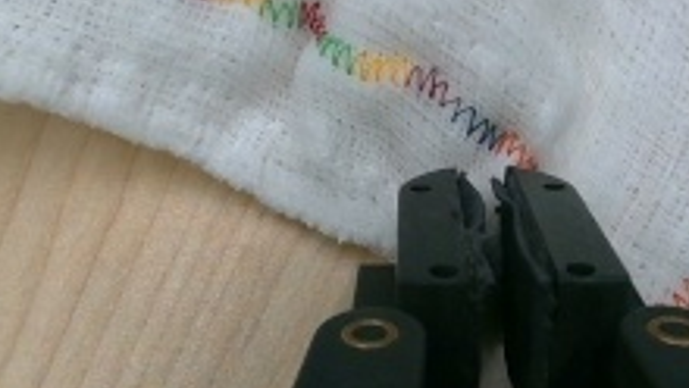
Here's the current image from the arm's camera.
Input: I'd like to know which is nearer the camera: the point at 580,170 or the point at 646,320.
Output: point at 646,320
Input: depth from camera for the cloth seen at 555,14
Report lengths in centimeters. Just the number.
Output: 12.2
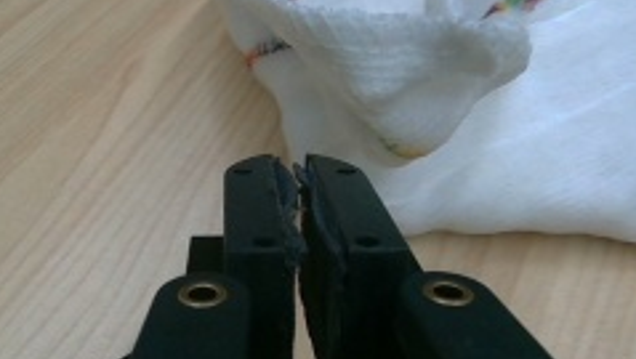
Input: I'd like to know which is nearer the camera: the cloth seen at 429,54 or the point at 166,155.
Output: cloth seen at 429,54
Input: depth from camera for the point at 105,70
Report lengths in centimeters. Just the number.
Output: 20.6
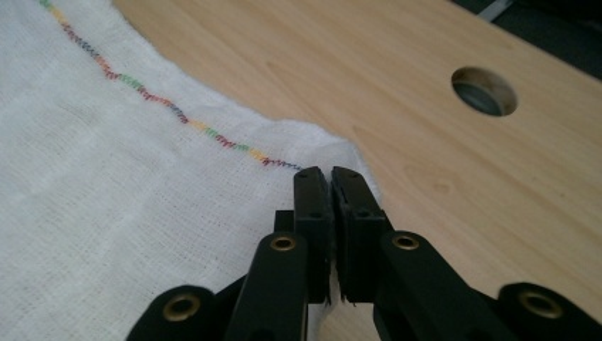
Input: depth from camera for the point at 342,39
Report lengths in centimeters. Just the number.
Output: 23.6
